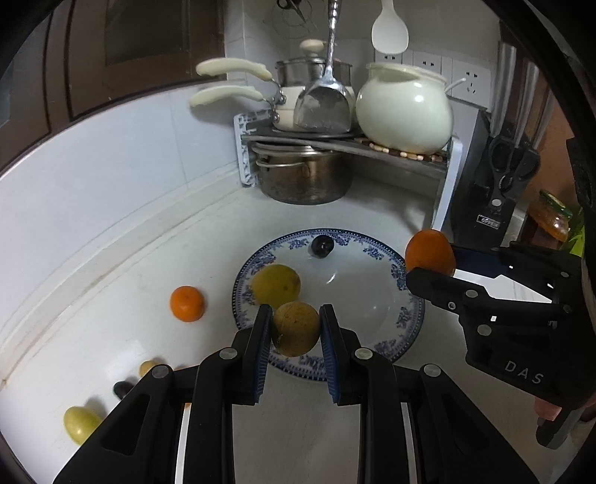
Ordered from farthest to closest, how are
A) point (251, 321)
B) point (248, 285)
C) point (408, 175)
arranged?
point (408, 175) > point (248, 285) > point (251, 321)

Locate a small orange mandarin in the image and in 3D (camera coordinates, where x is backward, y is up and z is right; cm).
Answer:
[187,303], at (-21.4, -5.3, -11.2)

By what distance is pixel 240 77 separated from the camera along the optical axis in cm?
38.5

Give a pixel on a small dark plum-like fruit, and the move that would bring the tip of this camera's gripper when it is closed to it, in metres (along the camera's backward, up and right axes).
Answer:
(322, 246), offset (-0.160, 0.042, 0.034)

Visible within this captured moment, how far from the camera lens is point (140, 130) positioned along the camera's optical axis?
0.859ft

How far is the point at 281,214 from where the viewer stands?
39.7 centimetres

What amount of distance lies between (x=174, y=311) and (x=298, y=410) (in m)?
0.16

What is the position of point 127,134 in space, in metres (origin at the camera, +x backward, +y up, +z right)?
(-0.247, 0.182, -0.261)

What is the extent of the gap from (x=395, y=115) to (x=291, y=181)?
210 millimetres

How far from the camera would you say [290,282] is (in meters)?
0.22

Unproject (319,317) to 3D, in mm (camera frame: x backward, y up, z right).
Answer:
(-110, -32, 12)

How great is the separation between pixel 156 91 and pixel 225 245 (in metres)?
0.34

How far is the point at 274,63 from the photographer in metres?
0.39

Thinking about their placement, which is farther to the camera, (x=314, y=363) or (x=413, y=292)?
(x=314, y=363)

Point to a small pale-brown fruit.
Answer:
[148,368]

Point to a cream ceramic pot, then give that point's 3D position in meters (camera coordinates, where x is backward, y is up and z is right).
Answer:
[404,110], at (-0.224, 0.179, 0.137)

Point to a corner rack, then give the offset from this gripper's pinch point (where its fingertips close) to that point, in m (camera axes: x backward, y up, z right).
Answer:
(445,179), offset (-0.110, 0.130, 0.194)

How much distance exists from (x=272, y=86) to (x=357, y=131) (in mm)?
202

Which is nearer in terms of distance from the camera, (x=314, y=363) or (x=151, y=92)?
(x=314, y=363)

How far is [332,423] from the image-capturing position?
148 mm

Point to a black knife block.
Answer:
(492, 194)

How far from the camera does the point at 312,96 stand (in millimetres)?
292

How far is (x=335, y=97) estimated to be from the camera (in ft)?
0.95
